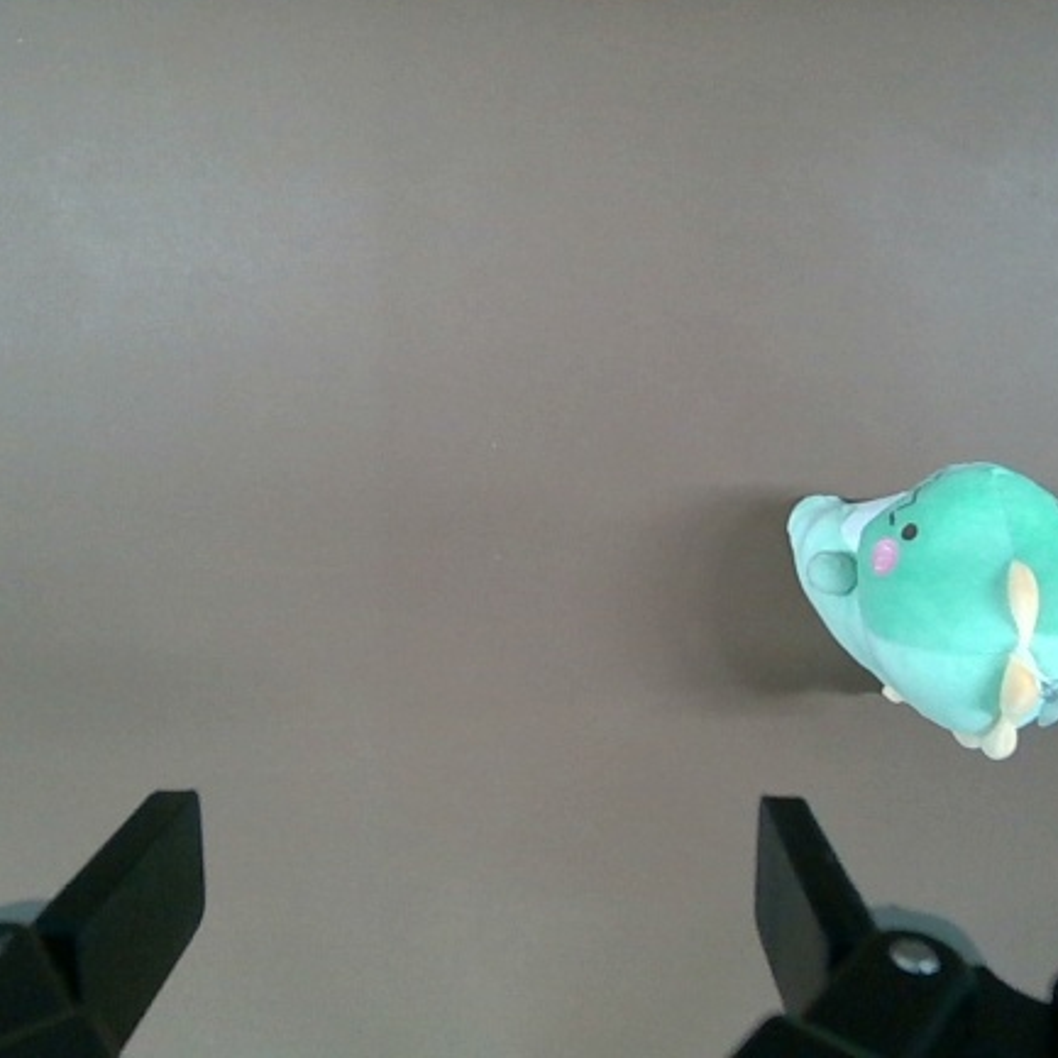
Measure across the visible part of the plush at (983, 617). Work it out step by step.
True span ≈ 11.9 cm
Endpoints: (896, 496), (1057, 720)
Span in the image = √((1057 - 896)² + (720 - 496)²) = 276 px
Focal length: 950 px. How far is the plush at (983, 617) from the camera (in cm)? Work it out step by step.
Distance from the camera = focal length · true span / span in the image = 950 · 11.9 / 276 = 41.0 cm
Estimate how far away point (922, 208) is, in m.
0.551
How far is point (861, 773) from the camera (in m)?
0.597
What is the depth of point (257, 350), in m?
0.576
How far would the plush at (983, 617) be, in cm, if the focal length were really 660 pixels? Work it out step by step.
Distance from the camera = focal length · true span / span in the image = 660 · 11.9 / 276 = 28.5 cm
